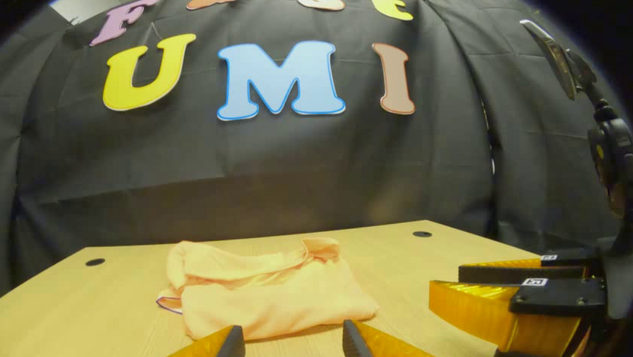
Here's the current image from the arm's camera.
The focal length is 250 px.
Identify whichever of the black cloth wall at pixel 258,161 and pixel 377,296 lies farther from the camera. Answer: the black cloth wall at pixel 258,161
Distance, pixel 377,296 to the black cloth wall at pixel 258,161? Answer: 0.510 m
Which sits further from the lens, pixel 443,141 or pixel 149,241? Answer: pixel 443,141
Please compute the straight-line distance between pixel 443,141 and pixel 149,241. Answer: 1.078 m
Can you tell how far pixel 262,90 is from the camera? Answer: 0.684 m
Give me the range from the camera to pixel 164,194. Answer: 0.612 m
